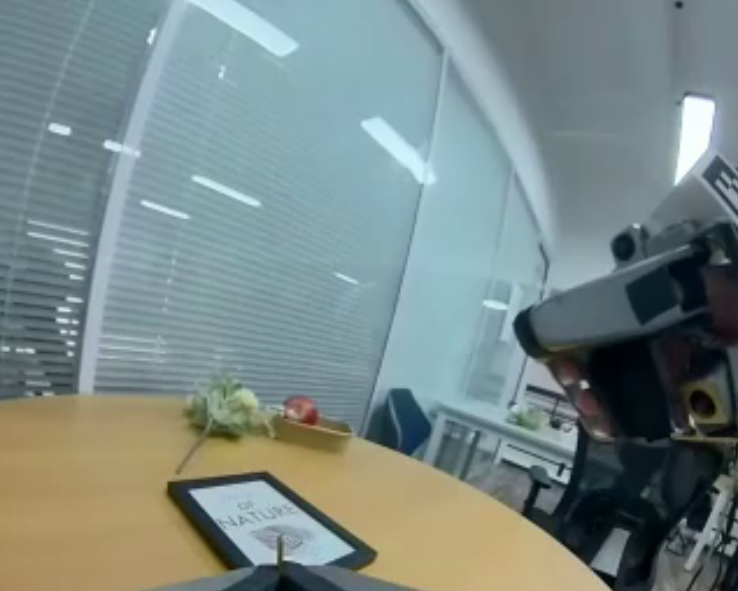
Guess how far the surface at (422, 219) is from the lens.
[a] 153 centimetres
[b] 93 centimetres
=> a
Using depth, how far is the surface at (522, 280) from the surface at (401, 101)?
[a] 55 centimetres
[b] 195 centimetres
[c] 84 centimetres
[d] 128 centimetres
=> b
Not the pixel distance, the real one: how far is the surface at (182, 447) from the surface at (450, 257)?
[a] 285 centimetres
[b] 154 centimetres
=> b
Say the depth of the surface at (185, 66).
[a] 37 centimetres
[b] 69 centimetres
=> b
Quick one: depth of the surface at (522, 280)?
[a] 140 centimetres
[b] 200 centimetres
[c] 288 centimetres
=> c
